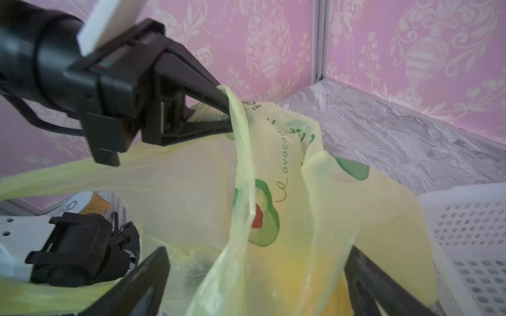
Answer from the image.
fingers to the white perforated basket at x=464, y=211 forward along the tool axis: 0.105 m.
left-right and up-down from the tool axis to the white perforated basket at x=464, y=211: 0.268 m right / 0.074 m down.
